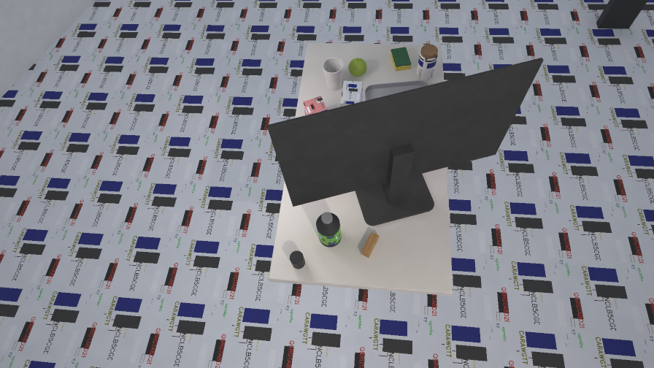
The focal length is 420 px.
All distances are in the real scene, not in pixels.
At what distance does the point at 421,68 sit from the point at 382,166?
530 millimetres

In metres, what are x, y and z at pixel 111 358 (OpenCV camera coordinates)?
(-0.970, 0.786, 1.909)

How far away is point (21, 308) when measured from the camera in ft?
6.73

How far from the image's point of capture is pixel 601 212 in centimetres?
207.9

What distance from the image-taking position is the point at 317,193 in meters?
1.19

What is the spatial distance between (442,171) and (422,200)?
13.0 centimetres

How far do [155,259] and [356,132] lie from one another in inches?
61.09

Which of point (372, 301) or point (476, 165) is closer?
point (372, 301)

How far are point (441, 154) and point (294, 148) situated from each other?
1.442ft

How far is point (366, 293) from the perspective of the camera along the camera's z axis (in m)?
1.97

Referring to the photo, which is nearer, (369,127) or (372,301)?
(369,127)

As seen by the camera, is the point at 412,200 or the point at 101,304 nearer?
the point at 412,200

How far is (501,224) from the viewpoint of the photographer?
82.08 inches

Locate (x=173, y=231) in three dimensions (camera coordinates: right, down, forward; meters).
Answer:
(-0.794, 0.243, 2.194)

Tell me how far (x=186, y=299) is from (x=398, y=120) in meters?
1.50

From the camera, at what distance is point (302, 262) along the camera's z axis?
120.7cm

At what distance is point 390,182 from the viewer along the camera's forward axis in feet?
3.88

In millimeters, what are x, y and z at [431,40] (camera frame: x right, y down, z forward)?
(665, -917, 2714)

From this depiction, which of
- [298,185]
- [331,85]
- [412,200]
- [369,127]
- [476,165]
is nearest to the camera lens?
[369,127]

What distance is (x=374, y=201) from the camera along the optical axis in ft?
4.30

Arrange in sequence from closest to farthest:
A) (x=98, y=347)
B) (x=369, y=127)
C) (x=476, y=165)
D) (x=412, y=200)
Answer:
(x=369, y=127)
(x=412, y=200)
(x=98, y=347)
(x=476, y=165)

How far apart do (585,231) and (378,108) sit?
1.63 metres

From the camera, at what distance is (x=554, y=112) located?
7.808ft
